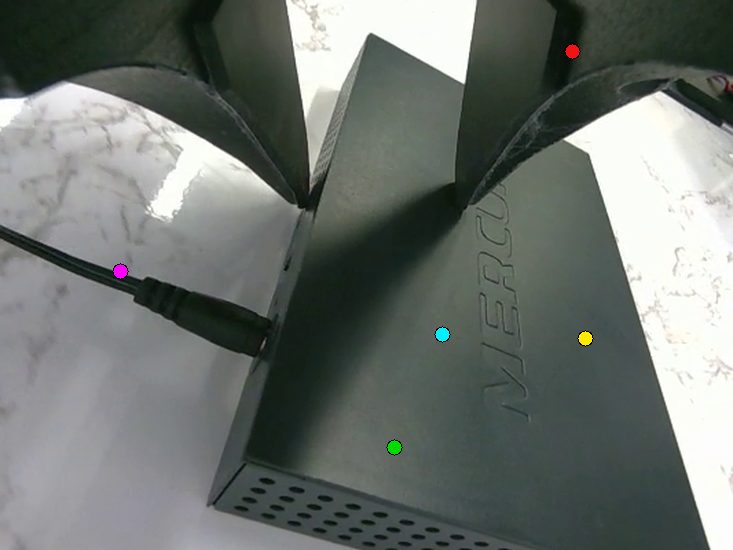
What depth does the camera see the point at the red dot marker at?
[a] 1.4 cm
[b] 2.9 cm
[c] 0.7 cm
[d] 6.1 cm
d
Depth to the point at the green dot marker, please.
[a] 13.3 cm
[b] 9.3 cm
b
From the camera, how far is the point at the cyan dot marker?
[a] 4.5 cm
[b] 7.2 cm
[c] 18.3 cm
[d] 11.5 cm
d
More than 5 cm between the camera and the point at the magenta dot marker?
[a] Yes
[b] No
a
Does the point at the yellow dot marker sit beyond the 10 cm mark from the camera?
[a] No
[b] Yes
b
